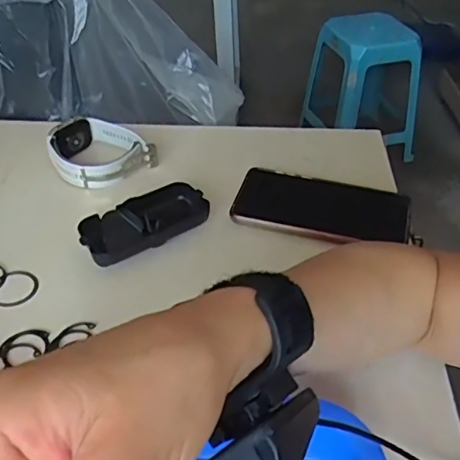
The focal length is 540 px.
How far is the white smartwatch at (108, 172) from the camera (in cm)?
55.7
